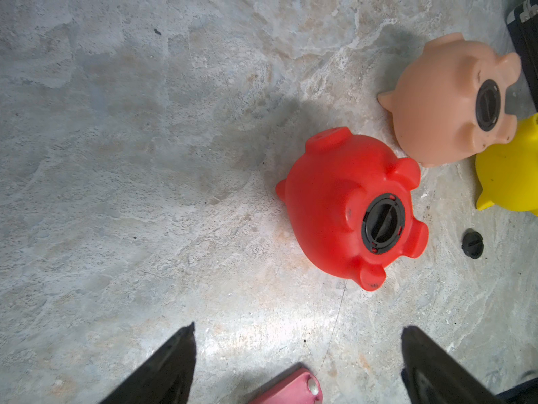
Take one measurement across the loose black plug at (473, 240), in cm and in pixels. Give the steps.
Real size ≈ 4.0 cm
Edges: (467, 256), (478, 232)
Size in the image = √((478 - 467)² + (256 - 232)²) = 26 px
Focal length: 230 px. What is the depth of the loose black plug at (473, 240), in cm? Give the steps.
Depth = focal length × real size / size in the image = 230 × 4.0 / 26 = 35.4 cm
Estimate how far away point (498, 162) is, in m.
0.286
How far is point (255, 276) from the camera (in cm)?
22.6
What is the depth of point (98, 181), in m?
0.185
